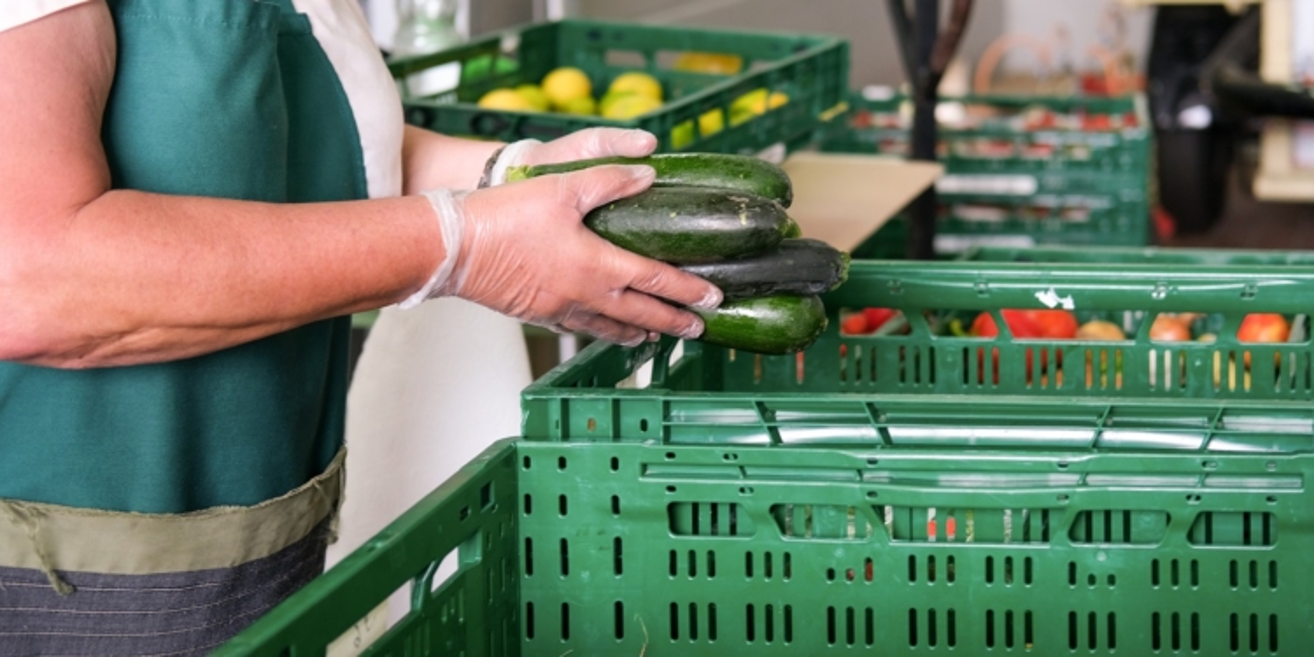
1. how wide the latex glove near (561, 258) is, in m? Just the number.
0.10
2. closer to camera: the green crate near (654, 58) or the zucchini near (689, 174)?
zucchini
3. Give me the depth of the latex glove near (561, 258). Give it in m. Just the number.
1.59
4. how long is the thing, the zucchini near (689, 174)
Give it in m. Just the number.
0.19
